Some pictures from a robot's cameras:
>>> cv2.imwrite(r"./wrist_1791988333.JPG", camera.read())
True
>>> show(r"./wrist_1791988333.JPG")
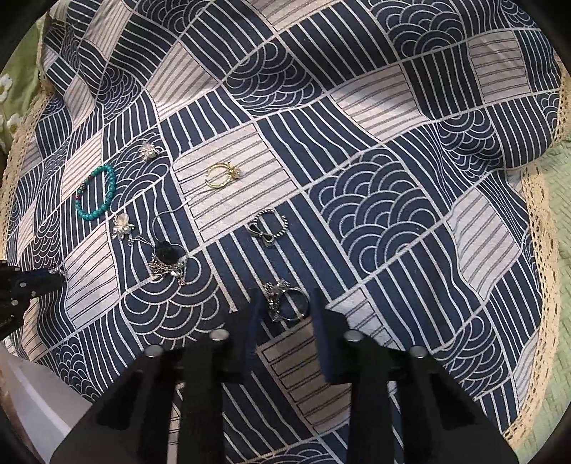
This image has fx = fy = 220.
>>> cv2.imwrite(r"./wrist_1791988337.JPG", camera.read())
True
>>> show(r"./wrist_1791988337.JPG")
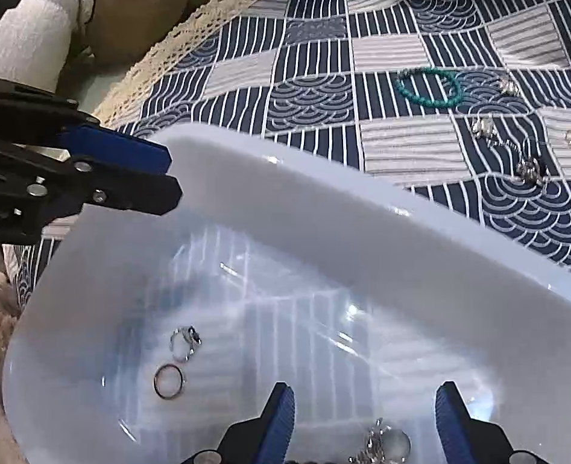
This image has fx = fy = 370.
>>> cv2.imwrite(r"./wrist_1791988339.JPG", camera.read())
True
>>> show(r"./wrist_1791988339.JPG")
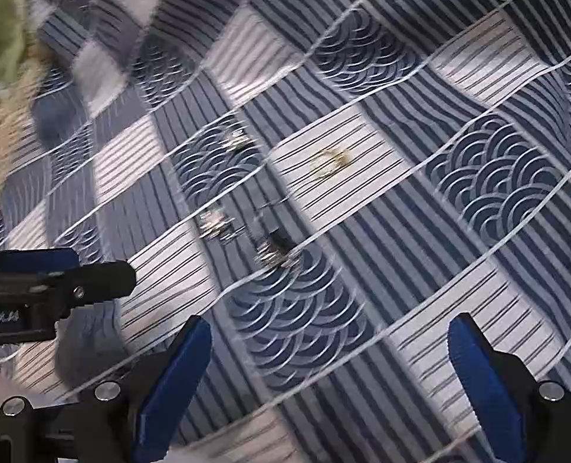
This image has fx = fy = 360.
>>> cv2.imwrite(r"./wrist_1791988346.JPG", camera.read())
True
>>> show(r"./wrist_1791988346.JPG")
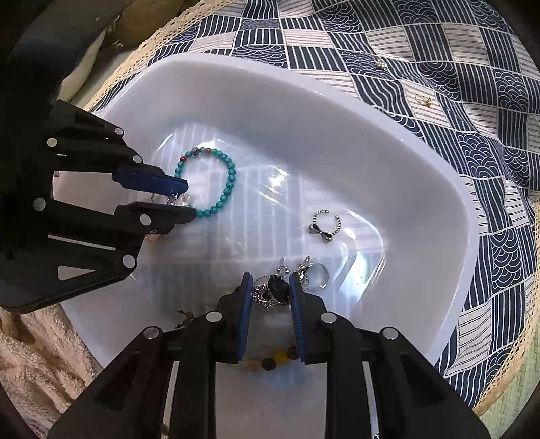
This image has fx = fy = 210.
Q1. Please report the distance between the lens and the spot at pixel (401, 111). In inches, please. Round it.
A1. 7 inches.

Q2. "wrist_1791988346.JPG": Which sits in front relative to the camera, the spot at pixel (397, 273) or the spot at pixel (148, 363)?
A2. The spot at pixel (148, 363).

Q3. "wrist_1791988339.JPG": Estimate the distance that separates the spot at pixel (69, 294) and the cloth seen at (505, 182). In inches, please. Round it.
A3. 10 inches.

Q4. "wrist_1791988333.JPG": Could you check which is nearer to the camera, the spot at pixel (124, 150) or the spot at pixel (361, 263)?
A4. The spot at pixel (361, 263).

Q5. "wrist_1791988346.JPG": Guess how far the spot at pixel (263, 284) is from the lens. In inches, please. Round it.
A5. 5 inches.

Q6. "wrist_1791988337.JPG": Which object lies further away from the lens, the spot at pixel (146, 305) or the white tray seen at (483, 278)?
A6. The spot at pixel (146, 305).

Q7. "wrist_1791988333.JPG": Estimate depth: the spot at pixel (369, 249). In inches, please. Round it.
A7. 5 inches.

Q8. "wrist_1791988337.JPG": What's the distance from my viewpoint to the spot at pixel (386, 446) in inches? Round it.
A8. 6 inches.

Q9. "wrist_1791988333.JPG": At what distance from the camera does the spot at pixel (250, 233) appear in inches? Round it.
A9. 5 inches.

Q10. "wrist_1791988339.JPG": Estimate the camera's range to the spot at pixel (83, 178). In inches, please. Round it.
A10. 13 inches.

